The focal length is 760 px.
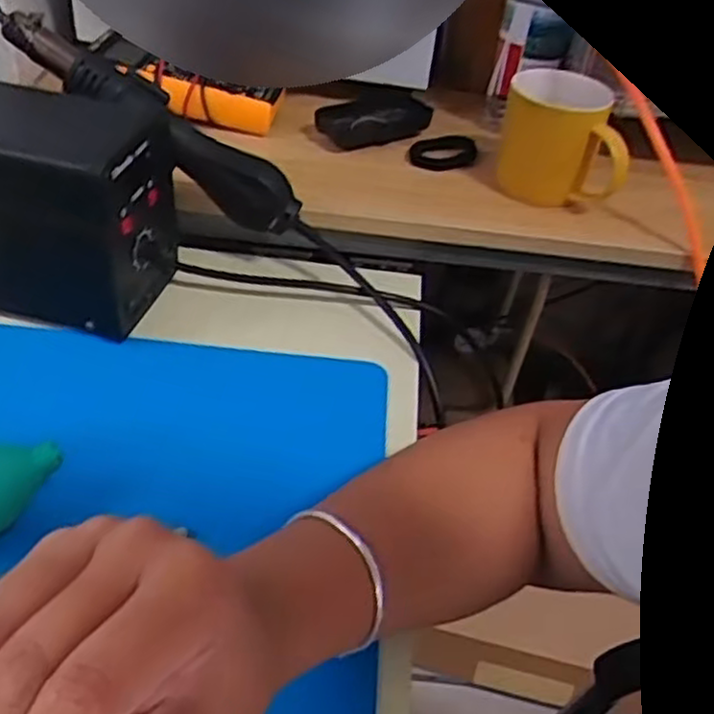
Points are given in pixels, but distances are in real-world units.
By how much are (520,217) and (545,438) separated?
269mm

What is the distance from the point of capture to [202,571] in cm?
21.8

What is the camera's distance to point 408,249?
2.055ft

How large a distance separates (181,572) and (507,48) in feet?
2.089

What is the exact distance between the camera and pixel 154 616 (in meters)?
0.200

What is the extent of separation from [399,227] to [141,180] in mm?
212

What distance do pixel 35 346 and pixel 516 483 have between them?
34.6cm

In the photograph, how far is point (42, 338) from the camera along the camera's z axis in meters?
0.532

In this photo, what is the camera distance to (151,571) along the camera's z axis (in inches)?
8.31

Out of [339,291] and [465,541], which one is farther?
[339,291]

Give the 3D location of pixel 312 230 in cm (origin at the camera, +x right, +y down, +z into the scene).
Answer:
(-3.5, -10.0, 60.0)

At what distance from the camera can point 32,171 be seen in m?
0.459

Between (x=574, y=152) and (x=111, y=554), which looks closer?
(x=111, y=554)

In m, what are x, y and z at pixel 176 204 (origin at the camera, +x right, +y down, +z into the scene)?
(-0.145, -0.122, 0.605)

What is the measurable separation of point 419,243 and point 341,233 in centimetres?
6.5

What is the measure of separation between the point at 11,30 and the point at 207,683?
47.4cm

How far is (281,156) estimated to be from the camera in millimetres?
698

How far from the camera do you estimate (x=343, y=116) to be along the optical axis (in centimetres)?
70.4

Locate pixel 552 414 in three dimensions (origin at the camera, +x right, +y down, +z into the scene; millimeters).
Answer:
(112, 33, 435)

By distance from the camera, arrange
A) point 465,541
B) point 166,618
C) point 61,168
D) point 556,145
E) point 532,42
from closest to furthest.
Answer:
point 166,618
point 465,541
point 61,168
point 556,145
point 532,42

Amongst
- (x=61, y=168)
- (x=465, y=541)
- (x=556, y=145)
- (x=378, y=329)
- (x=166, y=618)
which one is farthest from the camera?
(x=556, y=145)

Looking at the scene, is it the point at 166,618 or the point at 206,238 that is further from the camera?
the point at 206,238

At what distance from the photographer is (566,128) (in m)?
0.610
